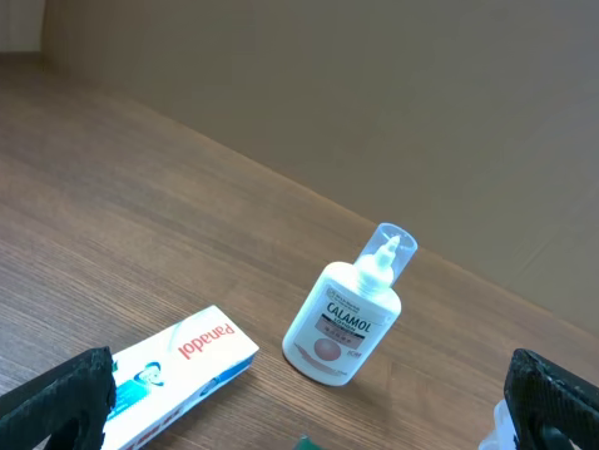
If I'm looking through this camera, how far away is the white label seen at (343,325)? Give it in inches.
11 inches from the camera.

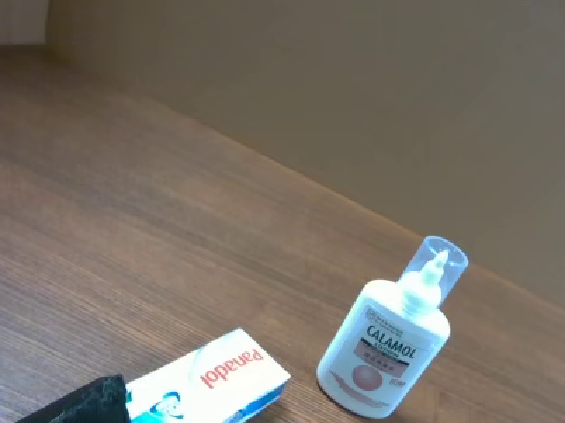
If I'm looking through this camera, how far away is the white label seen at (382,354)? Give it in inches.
12 inches from the camera.

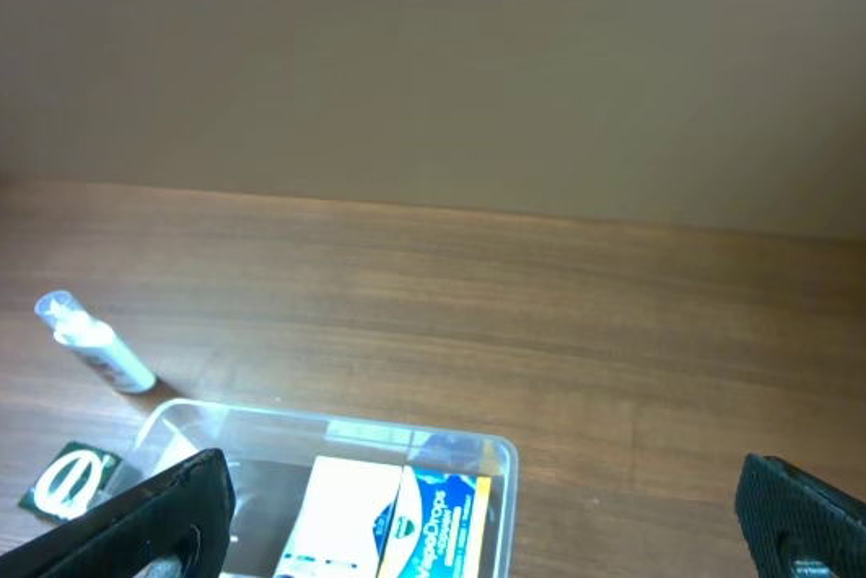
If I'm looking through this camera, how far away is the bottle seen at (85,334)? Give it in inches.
20 inches from the camera.

